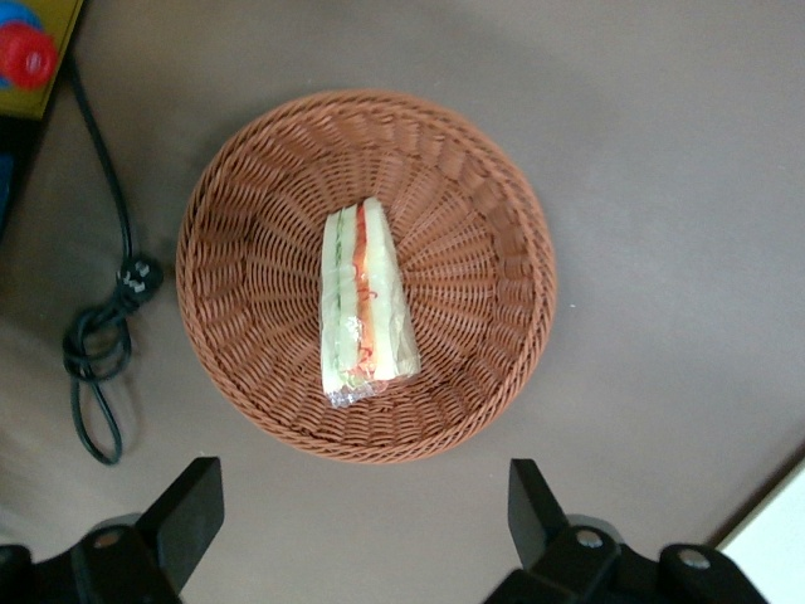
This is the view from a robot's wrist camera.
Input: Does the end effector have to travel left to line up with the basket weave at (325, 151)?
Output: yes
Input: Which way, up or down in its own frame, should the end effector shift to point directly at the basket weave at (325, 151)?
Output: Shift up.
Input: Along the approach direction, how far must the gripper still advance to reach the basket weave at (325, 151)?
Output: Something like 24.9 cm.
